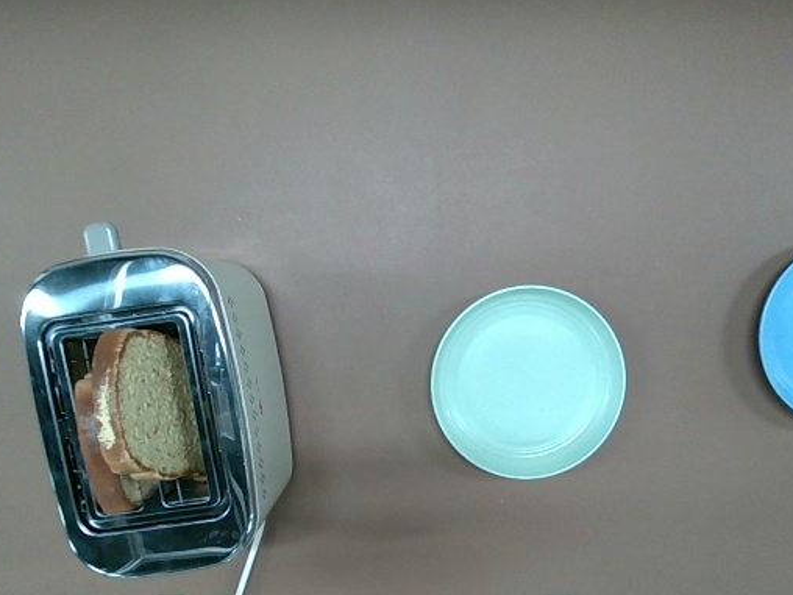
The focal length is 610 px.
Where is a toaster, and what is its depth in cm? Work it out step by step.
Location: (199, 522)
Edge pixels: (133, 250), (190, 567)
Size in the image = sqrt((190 - 133)^2 + (567 - 250)^2) = 322 px
Physical size ≈ 24.4 cm
Distance from the camera = focal length * physical size / size in the image = 610 * 24.4 / 322 = 46.2 cm
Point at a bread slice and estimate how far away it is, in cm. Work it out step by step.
Location: (145, 417)
Edge pixels: (137, 329), (154, 478)
Size in the image = sqrt((154 - 137)^2 + (478 - 329)^2) = 150 px
Physical size ≈ 10.6 cm
Distance from the camera = focal length * physical size / size in the image = 610 * 10.6 / 150 = 43.1 cm
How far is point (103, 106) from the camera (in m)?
0.599
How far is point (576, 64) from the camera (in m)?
0.598
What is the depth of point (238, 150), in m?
0.606
